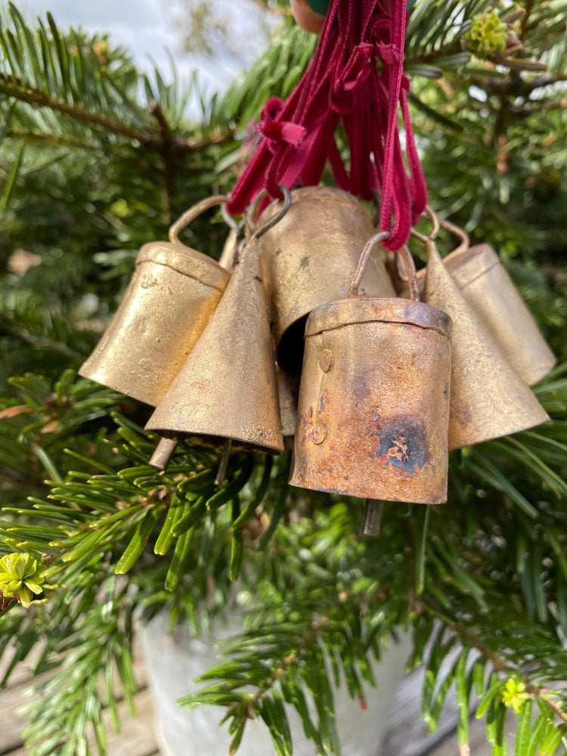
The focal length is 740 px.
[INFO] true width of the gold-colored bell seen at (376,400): 3.6 cm
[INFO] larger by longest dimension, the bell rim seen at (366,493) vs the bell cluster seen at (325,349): The bell cluster
